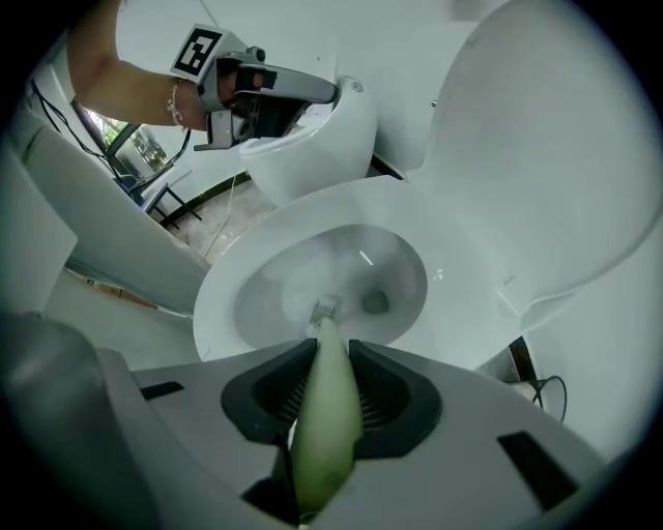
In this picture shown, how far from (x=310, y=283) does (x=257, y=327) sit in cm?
16.6

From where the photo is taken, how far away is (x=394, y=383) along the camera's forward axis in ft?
0.20

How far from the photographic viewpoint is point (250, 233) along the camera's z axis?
0.829 feet

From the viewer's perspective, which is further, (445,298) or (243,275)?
(243,275)

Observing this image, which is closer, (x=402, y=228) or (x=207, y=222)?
(x=402, y=228)

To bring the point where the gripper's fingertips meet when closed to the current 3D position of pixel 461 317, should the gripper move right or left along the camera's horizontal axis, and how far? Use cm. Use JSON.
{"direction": "right", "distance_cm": 17.5}

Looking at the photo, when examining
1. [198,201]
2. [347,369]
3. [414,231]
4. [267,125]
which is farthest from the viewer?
[198,201]

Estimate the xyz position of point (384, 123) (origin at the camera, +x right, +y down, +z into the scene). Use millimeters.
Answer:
(295, -800, 685)

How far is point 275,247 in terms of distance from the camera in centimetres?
25.8

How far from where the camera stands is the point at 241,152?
53.1cm

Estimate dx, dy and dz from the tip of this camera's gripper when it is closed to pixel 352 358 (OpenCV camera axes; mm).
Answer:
(21, 12, -8)

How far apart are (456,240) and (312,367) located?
25.8cm

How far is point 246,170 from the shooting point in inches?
44.13

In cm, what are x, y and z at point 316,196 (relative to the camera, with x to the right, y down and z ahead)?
(-2.9, -12.3, 26.7)

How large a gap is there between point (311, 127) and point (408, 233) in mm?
592

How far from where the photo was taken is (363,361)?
0.09 metres

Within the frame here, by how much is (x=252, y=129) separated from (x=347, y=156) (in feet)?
1.82

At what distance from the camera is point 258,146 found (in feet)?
1.69

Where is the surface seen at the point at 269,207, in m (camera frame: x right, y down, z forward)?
(-0.417, -0.380, 0.965)

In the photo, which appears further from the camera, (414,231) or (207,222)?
(207,222)

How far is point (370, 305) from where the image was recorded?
0.44m

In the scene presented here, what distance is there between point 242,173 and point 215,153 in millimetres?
282

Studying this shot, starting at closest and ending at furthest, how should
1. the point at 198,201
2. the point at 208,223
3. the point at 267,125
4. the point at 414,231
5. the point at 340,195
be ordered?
the point at 267,125 < the point at 414,231 < the point at 340,195 < the point at 208,223 < the point at 198,201

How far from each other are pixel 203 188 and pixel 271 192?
102.7 centimetres

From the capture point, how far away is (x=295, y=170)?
589 millimetres

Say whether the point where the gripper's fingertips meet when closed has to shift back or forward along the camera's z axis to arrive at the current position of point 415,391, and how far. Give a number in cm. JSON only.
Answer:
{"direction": "back", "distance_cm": 6.0}

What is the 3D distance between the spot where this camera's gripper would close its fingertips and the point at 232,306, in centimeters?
19.0
